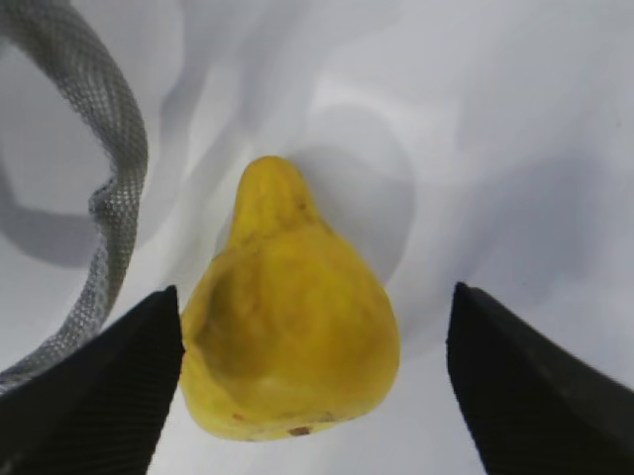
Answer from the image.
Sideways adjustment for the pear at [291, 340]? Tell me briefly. Maybe 0.2 inches to the left.
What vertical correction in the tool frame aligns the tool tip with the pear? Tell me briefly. 0.3 inches down in the tool frame.
